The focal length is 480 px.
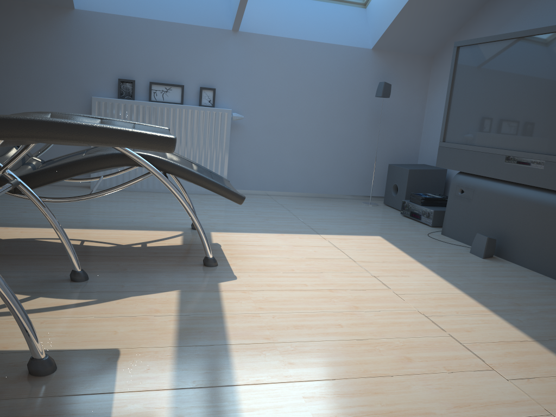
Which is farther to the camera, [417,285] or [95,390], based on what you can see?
[417,285]

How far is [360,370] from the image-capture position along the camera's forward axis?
5.07 feet

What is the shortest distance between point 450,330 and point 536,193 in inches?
57.5

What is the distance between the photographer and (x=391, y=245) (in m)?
3.20

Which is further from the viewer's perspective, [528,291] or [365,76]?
[365,76]

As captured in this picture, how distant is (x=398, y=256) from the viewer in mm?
2960

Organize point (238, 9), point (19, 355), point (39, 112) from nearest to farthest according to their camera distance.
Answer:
point (19, 355), point (39, 112), point (238, 9)

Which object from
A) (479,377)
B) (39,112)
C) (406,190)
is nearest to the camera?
(479,377)

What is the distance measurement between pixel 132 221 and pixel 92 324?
5.21 ft

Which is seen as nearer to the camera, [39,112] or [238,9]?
[39,112]

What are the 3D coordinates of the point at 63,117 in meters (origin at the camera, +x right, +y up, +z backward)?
(-0.79, 0.34, -1.78)

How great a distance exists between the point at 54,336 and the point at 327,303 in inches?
42.3

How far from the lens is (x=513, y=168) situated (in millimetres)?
3101

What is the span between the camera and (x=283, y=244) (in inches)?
118

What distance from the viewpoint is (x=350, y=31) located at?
4.74 metres

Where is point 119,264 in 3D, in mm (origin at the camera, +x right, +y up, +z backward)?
(-773, -274, -2345)

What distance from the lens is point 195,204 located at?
399cm

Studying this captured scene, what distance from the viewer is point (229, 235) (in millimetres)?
3075

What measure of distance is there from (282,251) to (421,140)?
2860mm

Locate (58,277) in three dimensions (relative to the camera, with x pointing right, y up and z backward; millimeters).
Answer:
(-963, -301, -2111)

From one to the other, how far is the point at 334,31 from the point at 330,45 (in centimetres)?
18

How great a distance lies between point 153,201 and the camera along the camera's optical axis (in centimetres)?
397

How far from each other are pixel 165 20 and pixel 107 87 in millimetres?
782
